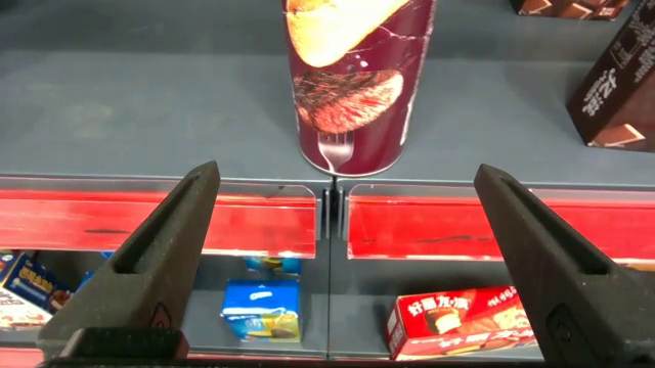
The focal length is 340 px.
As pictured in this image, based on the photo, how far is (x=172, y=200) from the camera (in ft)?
0.317

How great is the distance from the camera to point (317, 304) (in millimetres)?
548

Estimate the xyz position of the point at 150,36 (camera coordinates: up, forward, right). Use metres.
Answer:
(0.132, 0.299, -0.157)

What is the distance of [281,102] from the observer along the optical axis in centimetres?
23.8

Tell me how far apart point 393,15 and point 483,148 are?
0.384ft

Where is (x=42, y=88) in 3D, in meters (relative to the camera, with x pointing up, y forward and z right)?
(0.071, 0.249, -0.212)

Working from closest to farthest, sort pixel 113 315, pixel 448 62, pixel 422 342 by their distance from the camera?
pixel 113 315, pixel 448 62, pixel 422 342

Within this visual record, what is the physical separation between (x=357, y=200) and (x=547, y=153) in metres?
0.123

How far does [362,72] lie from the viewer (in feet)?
0.472

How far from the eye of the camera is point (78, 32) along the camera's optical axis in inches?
11.96

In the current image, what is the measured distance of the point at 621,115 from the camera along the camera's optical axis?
0.187 meters

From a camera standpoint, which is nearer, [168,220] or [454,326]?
[168,220]

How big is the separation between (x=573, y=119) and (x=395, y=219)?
0.474ft

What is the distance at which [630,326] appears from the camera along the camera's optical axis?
0.211ft

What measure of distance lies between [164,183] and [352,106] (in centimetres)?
11.7

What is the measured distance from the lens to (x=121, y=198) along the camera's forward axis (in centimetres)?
19.2

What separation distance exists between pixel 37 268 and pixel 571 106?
0.636 m

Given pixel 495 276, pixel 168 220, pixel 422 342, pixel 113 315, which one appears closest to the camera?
pixel 113 315

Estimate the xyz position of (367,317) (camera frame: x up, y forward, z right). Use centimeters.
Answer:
(-21.6, 53.5, 6.9)

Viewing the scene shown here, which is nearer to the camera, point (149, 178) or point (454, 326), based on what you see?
point (149, 178)

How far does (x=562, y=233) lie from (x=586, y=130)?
0.542 ft

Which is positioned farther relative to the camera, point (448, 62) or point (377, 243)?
point (448, 62)

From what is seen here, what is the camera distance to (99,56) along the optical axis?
0.278 metres
